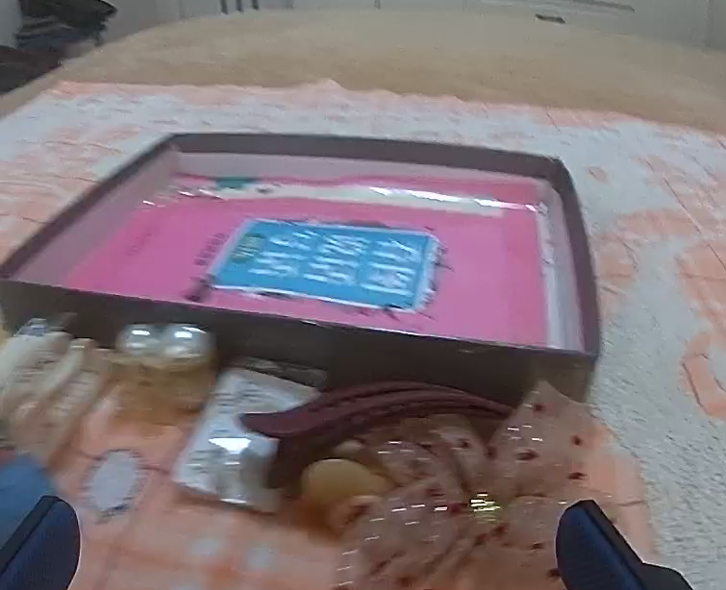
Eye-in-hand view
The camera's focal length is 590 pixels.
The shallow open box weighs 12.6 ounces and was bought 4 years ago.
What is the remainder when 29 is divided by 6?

5

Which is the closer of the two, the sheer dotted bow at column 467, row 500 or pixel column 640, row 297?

The sheer dotted bow at column 467, row 500.

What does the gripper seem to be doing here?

It seems to be getting ready to pick up the small accessories, perhaps to put them in the box.

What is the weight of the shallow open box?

12.6 ounces

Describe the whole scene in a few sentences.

A shallow open box with a dark rim and a pink inside, with a blue panel in the middle, sits on a fuzzy orange-and-white cloth. In front of it is a row of small items that look like hair accessories, including a sheer bow with dark red dots and a dark red curved piece. Two dark gripper tips show at the bottom corners.

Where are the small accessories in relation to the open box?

They are lying on the cloth next to the box, along its near side.

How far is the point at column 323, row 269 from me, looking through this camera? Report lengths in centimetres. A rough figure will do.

33 centimetres.

